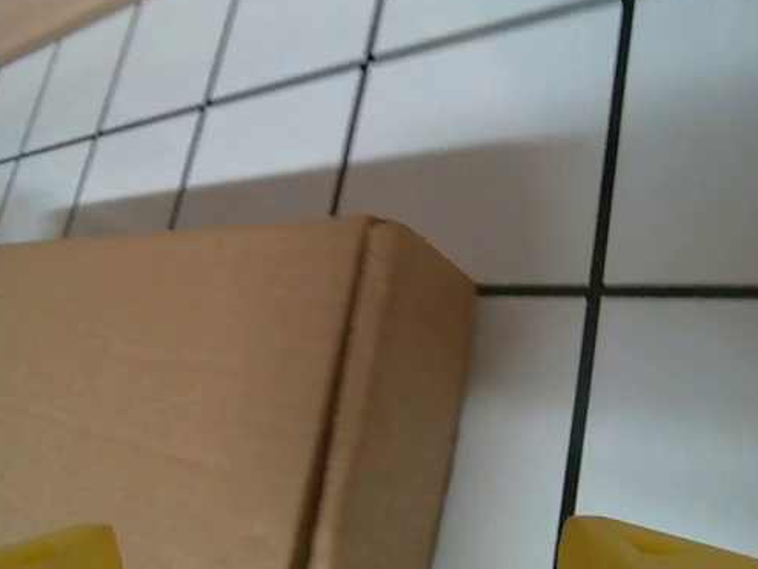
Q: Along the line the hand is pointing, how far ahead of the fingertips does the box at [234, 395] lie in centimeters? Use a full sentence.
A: The gripper's remaining advance to be level with the box is 6.8 cm.
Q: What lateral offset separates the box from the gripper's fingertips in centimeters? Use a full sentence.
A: The lateral move that lines the hand up with the box is 2.6 cm to the left.
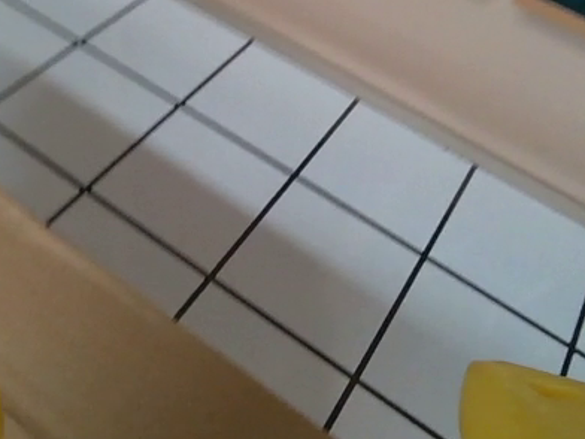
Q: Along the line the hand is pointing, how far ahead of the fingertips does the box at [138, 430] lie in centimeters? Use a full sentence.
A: The gripper's remaining advance to be level with the box at [138, 430] is 3.2 cm.
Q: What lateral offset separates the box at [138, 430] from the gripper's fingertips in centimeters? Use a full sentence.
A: The lateral move that lines the hand up with the box at [138, 430] is 2.1 cm to the left.
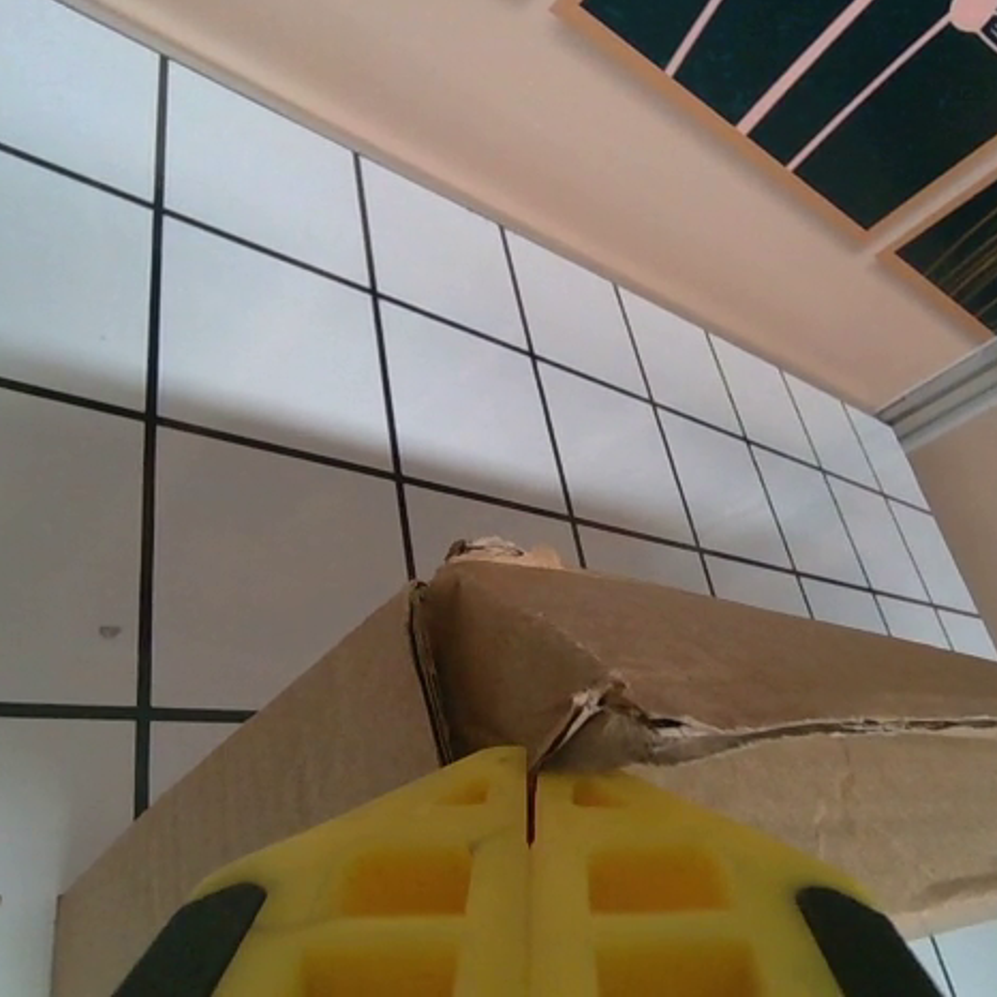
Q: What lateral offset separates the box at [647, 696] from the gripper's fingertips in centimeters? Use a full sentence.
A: The lateral move that lines the hand up with the box is 1.3 cm to the right.
